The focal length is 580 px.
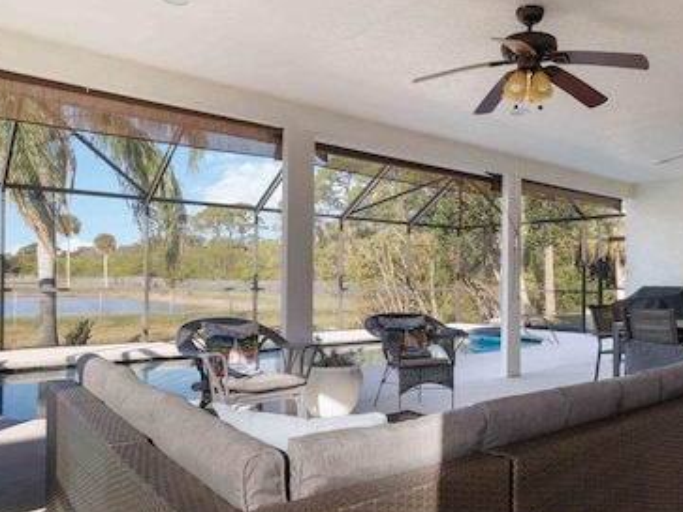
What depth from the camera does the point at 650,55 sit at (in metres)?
3.36

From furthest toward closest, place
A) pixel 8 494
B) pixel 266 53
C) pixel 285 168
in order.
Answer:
pixel 285 168, pixel 266 53, pixel 8 494

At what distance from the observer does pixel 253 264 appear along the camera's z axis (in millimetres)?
8872

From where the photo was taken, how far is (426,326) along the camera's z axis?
16.4 ft

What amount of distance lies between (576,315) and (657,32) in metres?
7.96

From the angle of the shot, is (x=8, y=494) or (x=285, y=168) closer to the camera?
(x=8, y=494)

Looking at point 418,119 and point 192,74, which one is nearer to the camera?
point 192,74

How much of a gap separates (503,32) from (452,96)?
3.78 ft

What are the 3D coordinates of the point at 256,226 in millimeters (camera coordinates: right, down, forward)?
(-1163, -397, 8810)

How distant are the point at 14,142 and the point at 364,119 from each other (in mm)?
4711

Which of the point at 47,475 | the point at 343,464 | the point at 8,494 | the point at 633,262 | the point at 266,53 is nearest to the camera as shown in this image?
the point at 343,464

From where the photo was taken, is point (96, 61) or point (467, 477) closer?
point (467, 477)

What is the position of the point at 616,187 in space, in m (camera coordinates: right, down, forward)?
(3.77, -0.95, 7.53)

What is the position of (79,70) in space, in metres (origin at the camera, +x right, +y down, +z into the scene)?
(-1.55, -1.11, 3.96)

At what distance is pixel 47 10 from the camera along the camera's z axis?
3389 millimetres

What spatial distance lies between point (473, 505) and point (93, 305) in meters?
9.37

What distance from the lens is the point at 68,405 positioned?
83.3 inches

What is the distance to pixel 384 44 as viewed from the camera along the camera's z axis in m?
3.48

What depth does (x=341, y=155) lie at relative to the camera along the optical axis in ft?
17.3

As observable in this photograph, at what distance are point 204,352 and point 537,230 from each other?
998cm

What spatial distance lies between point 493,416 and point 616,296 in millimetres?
9362

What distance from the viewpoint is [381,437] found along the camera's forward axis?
1.27m

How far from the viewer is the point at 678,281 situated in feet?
23.6
